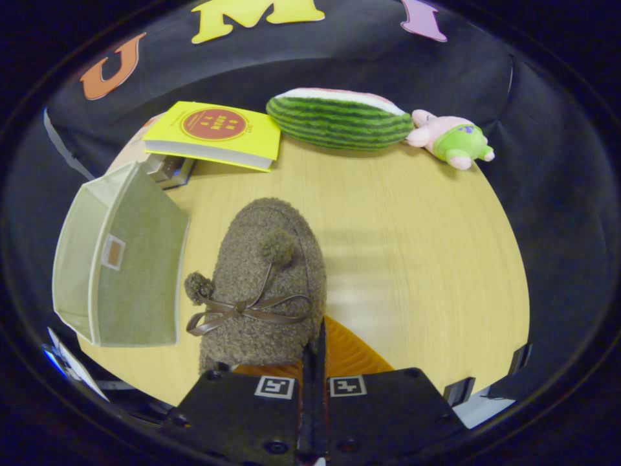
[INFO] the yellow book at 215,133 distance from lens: 32 cm
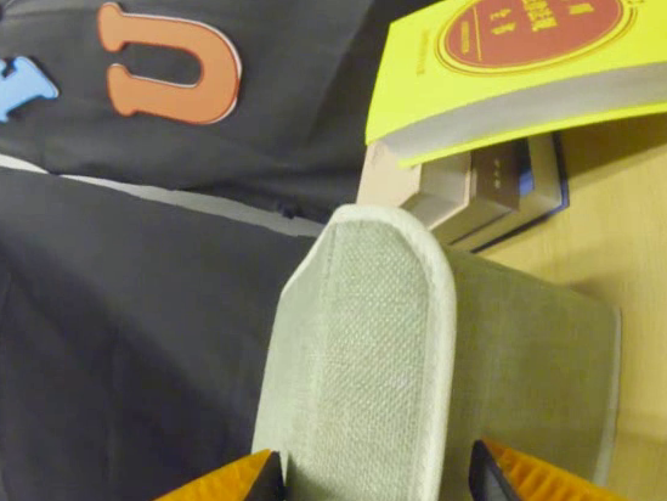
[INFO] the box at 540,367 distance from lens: 14 cm
